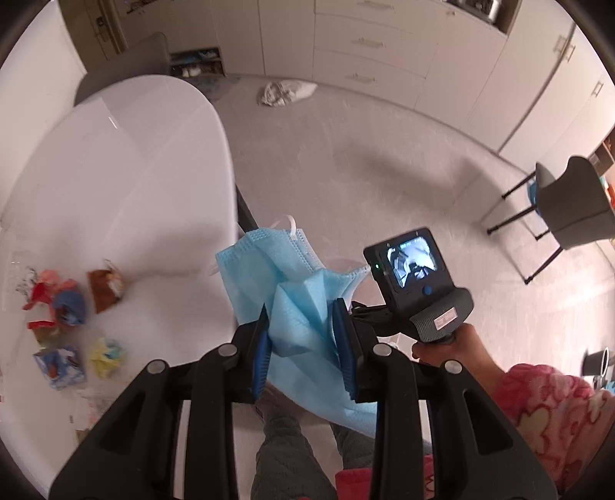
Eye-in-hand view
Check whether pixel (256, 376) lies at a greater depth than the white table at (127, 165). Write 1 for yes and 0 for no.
0
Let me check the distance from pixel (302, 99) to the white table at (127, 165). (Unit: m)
roughly 1.514 metres
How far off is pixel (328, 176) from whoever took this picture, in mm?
It's about 1187 millimetres away.
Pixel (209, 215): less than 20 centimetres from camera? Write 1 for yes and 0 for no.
0
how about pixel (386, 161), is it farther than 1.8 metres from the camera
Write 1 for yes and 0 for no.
0
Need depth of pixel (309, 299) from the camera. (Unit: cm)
10.8 centimetres, roughly.
